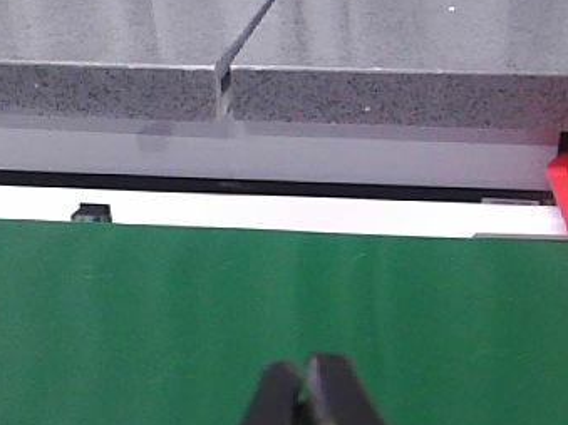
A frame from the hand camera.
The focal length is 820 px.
Where along the depth axis is the point at <180, 373>, counting from the camera, in centimetres? Roughly is fine. Digits only.
Answer:
30
From where this photo was taken, how far away is the point at <15, 288>, in centimetres? Roughly is fine. Digits only.
Answer:
35
The point at <143, 261> is how far from the camera, in centimetres? Roughly is fine. Digits only.
Answer:
37
How far back from the lens is the point at <44, 215>, in centimetres? Roughly is fine. Digits only.
Answer:
57
